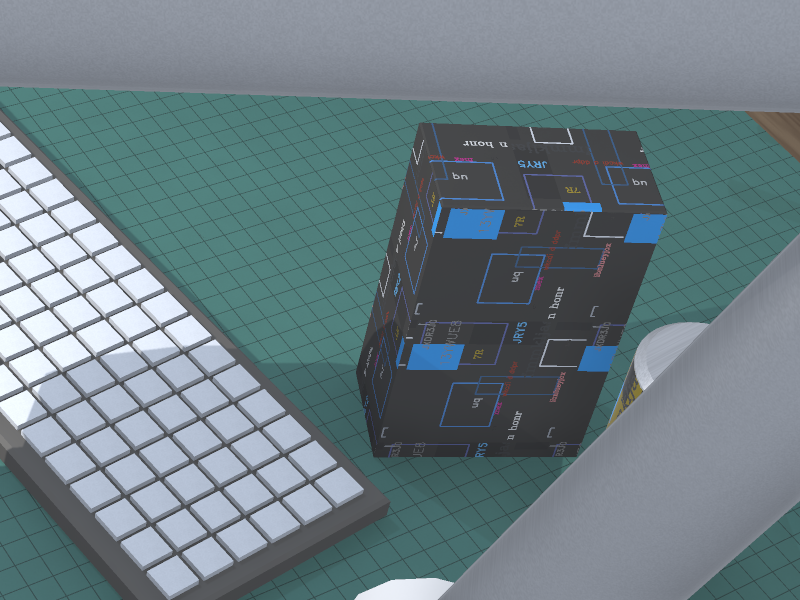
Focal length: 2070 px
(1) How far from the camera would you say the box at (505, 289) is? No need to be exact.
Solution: 91 cm
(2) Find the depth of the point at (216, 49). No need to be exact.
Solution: 54 cm
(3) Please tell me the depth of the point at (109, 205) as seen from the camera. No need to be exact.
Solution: 107 cm
